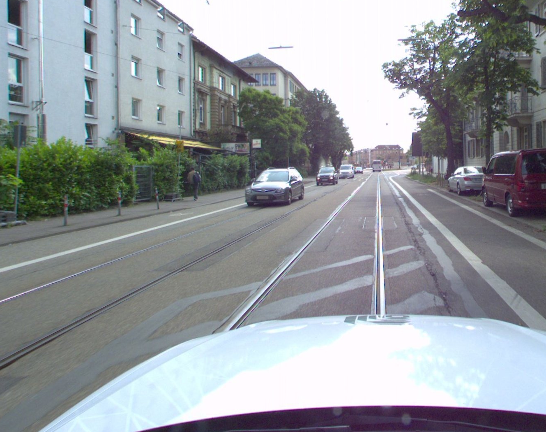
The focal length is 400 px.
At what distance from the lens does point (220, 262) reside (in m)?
6.87

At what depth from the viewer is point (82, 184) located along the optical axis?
55.7 ft

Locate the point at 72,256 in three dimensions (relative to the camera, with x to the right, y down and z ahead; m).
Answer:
(-3.38, 0.63, 8.31)

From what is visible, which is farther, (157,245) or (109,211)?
(109,211)

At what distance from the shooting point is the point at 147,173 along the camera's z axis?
21.5 m

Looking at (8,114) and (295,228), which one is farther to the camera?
(8,114)

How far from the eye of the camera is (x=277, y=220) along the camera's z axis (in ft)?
39.1

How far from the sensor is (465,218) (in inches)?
418

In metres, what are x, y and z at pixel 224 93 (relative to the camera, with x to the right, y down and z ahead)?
(-4.92, -13.21, 44.77)

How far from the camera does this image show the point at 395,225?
387 inches

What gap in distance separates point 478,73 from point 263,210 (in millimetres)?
10260

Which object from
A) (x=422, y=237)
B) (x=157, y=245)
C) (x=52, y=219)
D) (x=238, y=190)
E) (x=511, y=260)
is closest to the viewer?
(x=511, y=260)

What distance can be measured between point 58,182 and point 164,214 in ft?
11.3

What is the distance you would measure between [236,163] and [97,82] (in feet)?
32.2

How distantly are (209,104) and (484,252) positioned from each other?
38709 mm

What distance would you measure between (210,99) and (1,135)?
23.7 m

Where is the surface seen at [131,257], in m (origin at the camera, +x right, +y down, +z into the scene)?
(-2.28, 0.65, 7.78)

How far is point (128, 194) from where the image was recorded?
19584 millimetres

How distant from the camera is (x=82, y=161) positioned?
1686 centimetres

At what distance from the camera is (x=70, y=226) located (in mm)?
13291

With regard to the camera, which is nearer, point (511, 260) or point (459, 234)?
point (511, 260)

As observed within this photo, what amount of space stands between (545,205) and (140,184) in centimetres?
1772

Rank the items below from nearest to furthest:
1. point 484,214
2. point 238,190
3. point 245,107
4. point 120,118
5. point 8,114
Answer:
1. point 484,214
2. point 8,114
3. point 120,118
4. point 238,190
5. point 245,107
